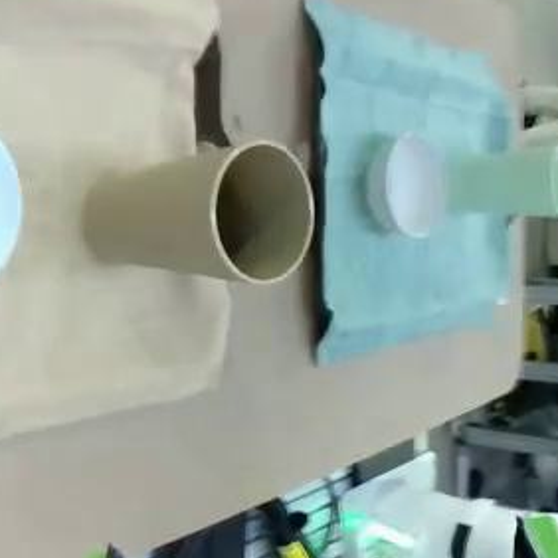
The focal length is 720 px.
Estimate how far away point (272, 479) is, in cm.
68.2
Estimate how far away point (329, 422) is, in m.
0.746
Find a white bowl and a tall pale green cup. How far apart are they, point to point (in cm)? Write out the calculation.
White bowl: pixel (404, 179), depth ≈ 75.4 cm
Tall pale green cup: pixel (537, 181), depth ≈ 78.6 cm
Difference in the image plane ≈ 15.0 cm
Depth difference = 78.6 - 75.4 = 3.2 cm
Straight-line distance = √(difference in the image plane² + depth difference²) = √(15.0² + 3.2²) = 15.3 cm
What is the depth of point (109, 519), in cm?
53.0
